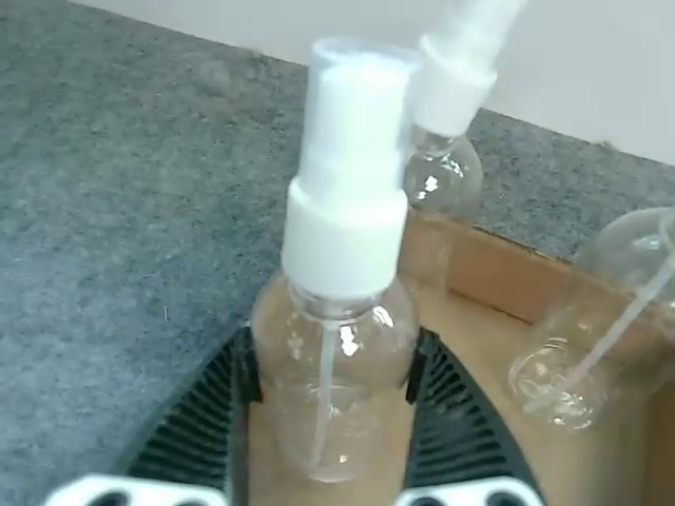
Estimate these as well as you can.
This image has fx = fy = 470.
- Check whether the spot at pixel <65, 236> lies at a greater depth than the spot at pixel <551, 162>. Return a boolean.
- False
- What is the depth value of the spot at pixel <207, 481>? Reply in plain English.
- I'd say 7.9 cm.
- what depth is the spot at pixel <212, 227> at
Reply in plain English.
- Approximately 24.2 cm.
- The spot at pixel <98, 176>: more than 17 cm from the lens or not? Return a boolean.
- True
- distance from camera to the spot at pixel <211, 120>? Reply in plain English.
- I'd say 29.1 cm.
